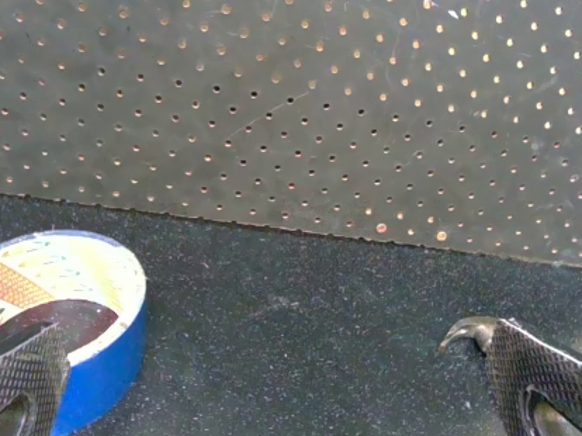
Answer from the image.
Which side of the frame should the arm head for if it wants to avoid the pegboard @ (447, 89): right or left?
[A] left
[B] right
[A] left
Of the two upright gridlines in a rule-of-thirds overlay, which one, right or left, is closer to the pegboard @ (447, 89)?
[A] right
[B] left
[A] right
